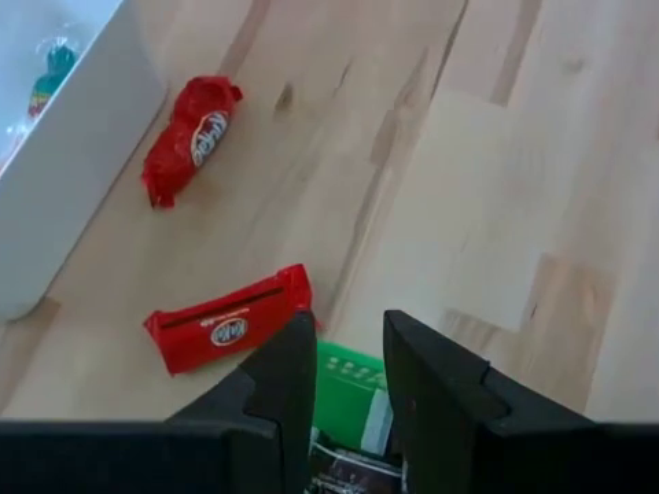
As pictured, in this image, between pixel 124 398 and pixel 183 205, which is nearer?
pixel 124 398

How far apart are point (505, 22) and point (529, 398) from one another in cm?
28.8

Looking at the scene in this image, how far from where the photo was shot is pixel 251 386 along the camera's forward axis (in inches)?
2.63

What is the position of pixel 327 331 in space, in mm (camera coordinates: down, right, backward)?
(46, -2, -241)

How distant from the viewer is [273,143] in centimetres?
26.5

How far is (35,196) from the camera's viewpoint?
0.197 meters

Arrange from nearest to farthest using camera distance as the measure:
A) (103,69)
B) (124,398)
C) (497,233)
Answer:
(103,69) < (124,398) < (497,233)

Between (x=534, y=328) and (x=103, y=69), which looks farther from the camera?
(x=534, y=328)

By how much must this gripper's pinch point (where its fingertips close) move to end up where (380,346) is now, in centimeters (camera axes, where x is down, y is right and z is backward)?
(3.3, 2.2, -13.0)

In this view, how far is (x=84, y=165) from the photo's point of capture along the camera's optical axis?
221 mm

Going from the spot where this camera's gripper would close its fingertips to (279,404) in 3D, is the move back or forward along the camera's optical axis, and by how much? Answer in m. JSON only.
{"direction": "back", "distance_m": 0.048}

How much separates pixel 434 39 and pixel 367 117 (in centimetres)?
7.0

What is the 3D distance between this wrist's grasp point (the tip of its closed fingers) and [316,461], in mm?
134

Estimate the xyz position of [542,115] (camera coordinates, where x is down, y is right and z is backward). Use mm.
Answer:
(-79, 128, -272)

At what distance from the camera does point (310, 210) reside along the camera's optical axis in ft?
0.841

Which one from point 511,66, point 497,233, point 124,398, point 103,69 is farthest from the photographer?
point 511,66

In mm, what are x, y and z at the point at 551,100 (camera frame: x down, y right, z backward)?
(-89, 134, -275)

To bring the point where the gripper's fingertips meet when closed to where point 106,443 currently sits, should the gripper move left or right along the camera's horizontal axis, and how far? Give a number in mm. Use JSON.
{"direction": "left", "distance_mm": 23}

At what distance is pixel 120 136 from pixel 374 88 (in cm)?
15.1

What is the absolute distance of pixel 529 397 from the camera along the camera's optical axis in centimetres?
6.5

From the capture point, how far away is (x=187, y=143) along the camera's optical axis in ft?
0.796

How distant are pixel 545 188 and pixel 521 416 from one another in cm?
23.2

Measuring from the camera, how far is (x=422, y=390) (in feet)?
0.260

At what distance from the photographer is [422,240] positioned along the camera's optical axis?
0.832 ft

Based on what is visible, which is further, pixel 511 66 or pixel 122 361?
pixel 511 66

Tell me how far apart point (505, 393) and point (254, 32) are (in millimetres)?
278

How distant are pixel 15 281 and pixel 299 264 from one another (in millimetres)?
142
